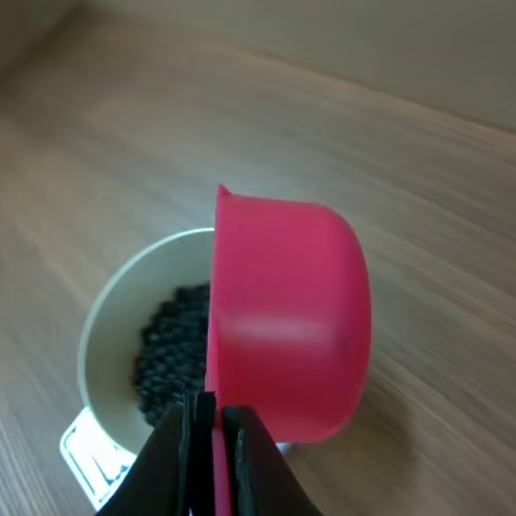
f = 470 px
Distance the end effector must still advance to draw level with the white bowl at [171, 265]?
26.8 centimetres ahead.
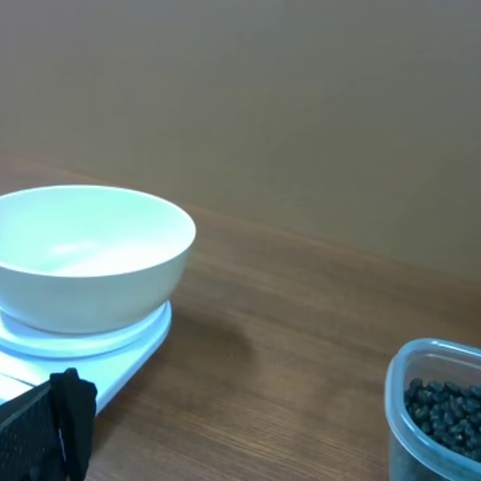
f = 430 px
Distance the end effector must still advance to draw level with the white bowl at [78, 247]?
29.1 centimetres ahead.
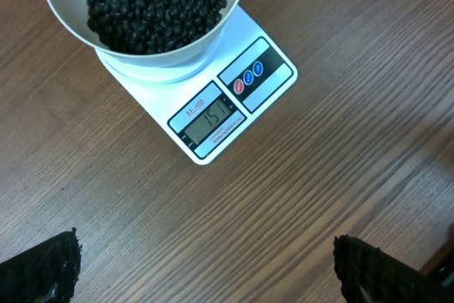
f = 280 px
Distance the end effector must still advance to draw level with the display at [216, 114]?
21.1 centimetres ahead.
